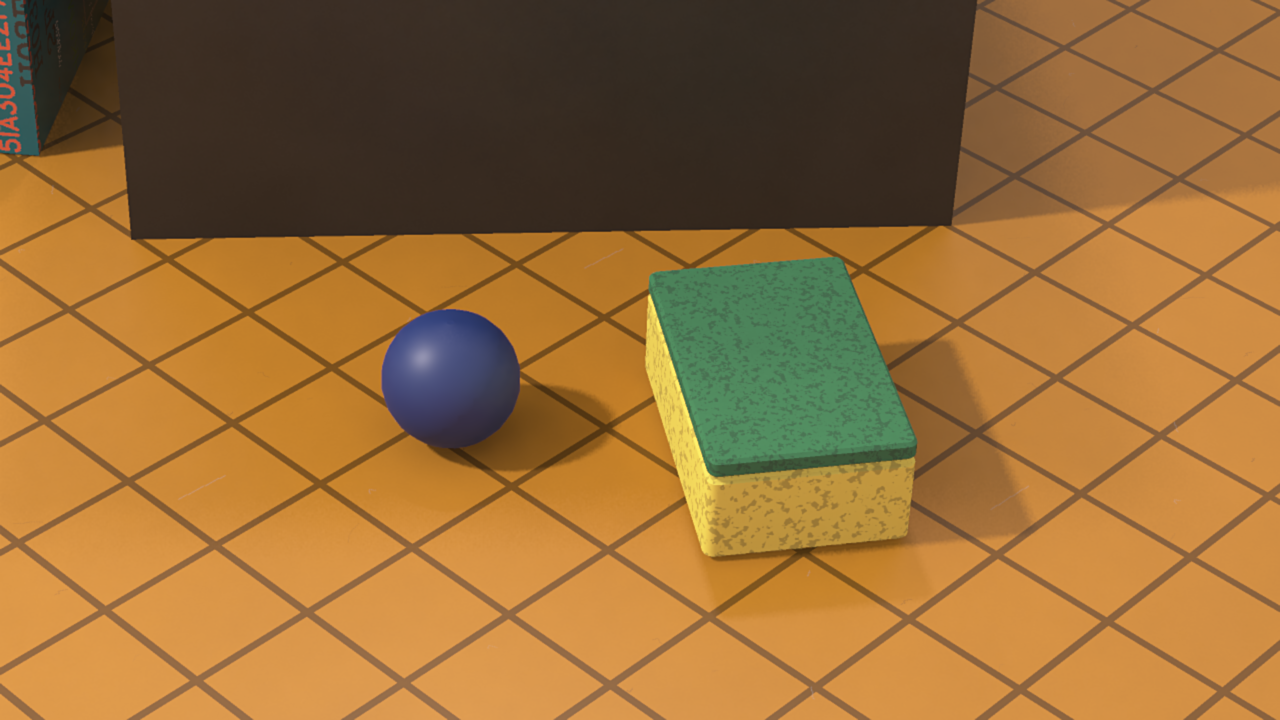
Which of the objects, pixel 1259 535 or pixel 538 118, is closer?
pixel 1259 535

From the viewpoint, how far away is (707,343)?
864 millimetres

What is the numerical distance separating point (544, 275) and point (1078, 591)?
20.7cm

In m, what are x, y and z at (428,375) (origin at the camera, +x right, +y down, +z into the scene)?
(-0.059, 0.004, 0.854)

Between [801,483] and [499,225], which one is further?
[499,225]

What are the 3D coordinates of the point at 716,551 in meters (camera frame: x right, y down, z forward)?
(0.021, 0.053, 0.842)

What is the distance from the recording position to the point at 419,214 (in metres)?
0.959

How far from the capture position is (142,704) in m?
0.792

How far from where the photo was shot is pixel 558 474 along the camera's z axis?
872mm

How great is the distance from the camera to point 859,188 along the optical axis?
96.6cm

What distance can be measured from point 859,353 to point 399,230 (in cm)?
17.4

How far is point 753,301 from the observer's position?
881 mm

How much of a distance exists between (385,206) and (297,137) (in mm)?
37

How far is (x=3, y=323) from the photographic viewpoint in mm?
920

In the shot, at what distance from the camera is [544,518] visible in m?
0.856

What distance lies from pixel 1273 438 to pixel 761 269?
0.158 meters
